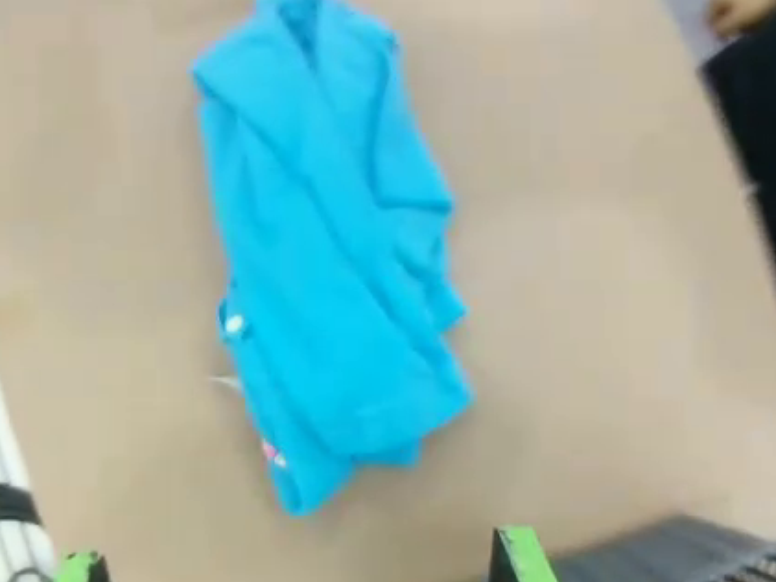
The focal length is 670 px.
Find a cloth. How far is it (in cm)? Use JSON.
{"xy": [330, 197], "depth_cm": 40.4}
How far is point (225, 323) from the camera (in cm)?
42.7
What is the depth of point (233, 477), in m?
0.458
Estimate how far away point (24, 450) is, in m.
0.460
